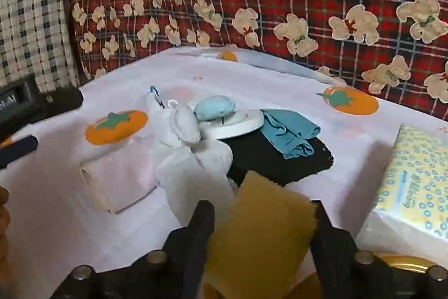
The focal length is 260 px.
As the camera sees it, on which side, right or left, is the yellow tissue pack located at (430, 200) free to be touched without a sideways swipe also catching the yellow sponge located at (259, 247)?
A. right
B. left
A.
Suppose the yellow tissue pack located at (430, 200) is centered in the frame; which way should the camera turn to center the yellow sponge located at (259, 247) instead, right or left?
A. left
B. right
A.
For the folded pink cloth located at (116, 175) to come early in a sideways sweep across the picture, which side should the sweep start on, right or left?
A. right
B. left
B.
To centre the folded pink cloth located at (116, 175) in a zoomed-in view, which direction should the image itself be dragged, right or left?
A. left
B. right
B.
